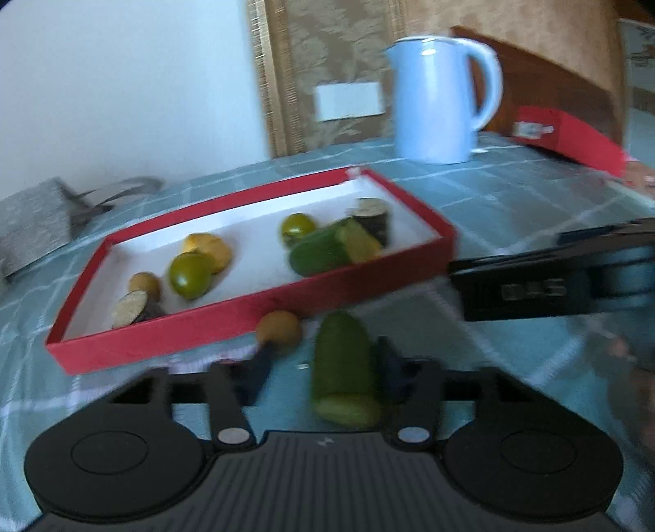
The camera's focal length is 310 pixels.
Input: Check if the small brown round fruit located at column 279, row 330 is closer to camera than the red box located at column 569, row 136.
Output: Yes
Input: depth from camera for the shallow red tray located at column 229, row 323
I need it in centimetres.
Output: 17.6 centimeters
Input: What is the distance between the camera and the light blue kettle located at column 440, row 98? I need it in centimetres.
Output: 43.5 centimeters
